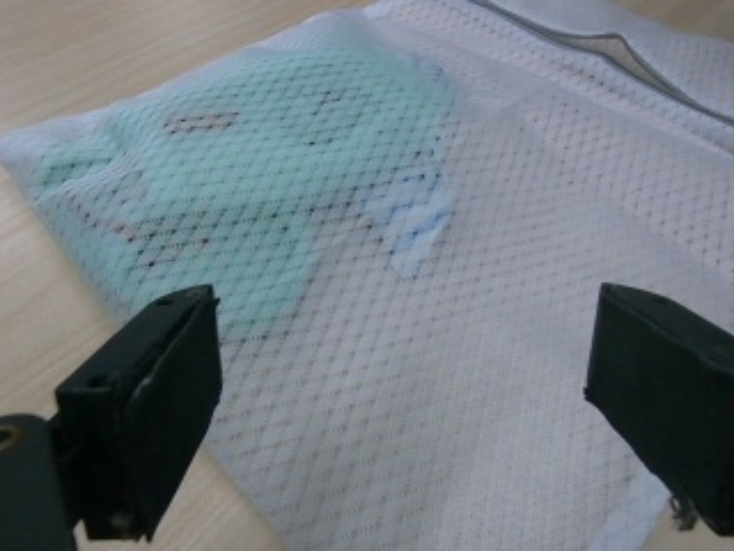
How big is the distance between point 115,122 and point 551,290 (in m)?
0.204

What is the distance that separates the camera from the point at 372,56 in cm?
26.7

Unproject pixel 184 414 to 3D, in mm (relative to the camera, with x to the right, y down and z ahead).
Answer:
(-30, 23, 81)

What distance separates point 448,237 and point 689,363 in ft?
0.484

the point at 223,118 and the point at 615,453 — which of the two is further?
the point at 223,118

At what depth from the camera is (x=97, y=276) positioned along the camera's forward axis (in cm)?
18.8

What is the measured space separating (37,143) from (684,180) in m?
0.314

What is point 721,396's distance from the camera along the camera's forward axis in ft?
0.218

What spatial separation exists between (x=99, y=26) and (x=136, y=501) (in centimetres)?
32.1

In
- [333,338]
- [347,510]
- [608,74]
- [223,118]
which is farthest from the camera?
[608,74]

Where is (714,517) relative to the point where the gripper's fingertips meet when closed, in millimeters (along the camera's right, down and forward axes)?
(39, 26, -45)

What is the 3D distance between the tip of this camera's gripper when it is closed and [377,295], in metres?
0.082

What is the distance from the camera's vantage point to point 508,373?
183mm

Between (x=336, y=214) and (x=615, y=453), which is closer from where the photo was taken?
(x=615, y=453)

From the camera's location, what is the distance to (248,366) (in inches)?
6.76

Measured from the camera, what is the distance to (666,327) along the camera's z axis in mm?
78

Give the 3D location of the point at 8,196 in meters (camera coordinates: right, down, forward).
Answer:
(-0.155, -0.034, 0.214)

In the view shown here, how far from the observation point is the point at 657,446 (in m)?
0.079

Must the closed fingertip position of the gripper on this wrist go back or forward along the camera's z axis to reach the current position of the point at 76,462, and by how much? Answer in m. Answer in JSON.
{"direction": "back", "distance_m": 0.051}

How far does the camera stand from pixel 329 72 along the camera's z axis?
0.244 metres

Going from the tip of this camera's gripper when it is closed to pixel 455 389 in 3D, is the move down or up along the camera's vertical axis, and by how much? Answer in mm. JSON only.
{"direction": "down", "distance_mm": 33}

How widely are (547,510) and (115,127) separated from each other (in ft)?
0.749

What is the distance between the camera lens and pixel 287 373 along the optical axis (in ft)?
0.568

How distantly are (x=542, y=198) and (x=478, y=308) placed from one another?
0.076 metres

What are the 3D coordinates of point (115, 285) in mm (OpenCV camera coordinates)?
(-93, 4, 183)

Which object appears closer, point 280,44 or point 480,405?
point 480,405

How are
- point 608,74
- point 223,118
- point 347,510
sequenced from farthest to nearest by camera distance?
point 608,74, point 223,118, point 347,510
